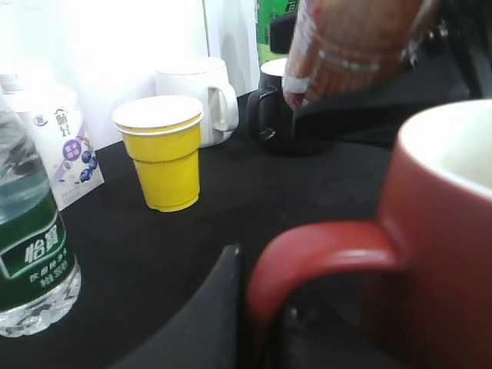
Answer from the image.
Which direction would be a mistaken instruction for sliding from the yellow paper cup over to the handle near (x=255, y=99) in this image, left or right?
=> left
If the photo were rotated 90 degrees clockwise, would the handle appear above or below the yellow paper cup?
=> below
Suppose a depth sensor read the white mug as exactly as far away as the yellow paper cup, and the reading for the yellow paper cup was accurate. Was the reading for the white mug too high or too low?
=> too low
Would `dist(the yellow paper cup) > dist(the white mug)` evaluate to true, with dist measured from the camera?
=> no
